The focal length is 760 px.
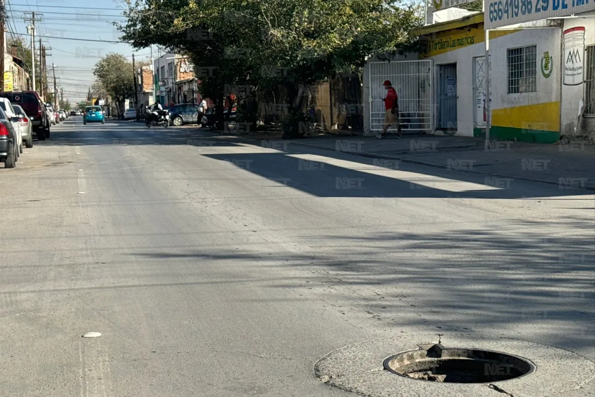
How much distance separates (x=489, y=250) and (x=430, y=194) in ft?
14.7

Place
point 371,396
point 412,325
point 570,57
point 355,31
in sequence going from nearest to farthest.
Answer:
point 371,396
point 412,325
point 570,57
point 355,31

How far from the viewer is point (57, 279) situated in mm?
7094

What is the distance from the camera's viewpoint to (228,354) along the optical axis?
16.1 feet

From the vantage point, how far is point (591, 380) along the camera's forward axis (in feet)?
14.3

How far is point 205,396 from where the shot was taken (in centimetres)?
424

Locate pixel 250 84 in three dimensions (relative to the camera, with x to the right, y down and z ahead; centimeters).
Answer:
(-208, -508, 3375)

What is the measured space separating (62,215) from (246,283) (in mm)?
5059

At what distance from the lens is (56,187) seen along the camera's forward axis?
14250 mm

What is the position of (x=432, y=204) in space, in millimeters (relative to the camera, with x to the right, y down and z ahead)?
(2038, 84, 11453)

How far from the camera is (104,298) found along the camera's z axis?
250 inches

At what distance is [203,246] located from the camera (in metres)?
8.52

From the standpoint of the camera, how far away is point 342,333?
531cm

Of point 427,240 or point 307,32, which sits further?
point 307,32

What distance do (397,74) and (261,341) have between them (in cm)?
2380

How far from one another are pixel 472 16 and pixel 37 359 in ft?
69.8

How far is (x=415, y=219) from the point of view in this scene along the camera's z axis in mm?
10117

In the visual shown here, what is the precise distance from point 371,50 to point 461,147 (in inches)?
258

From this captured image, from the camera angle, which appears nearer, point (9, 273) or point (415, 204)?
point (9, 273)

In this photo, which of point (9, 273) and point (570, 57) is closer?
point (9, 273)

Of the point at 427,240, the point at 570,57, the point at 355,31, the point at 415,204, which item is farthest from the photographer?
the point at 355,31

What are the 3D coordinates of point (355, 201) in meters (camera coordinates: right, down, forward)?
(0.90, 0.04, 11.82)

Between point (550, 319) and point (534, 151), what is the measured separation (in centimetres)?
1396
